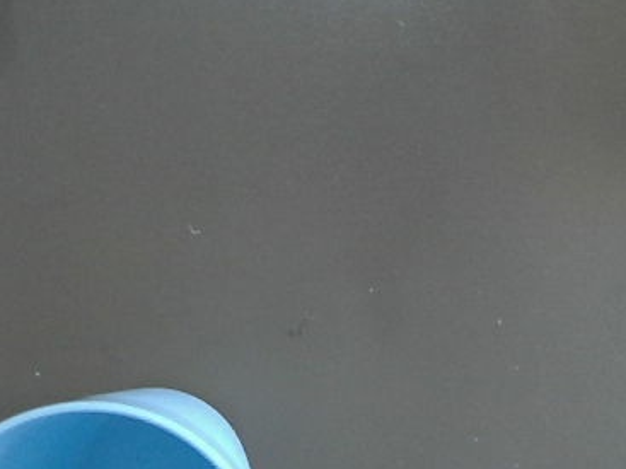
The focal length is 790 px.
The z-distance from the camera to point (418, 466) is 0.242 m.
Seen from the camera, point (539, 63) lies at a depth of 0.247 m.
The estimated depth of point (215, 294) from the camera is 0.242 m.
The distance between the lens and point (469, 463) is 0.242 m.
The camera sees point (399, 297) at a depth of 0.244 m.
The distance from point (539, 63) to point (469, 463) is 0.125 m.
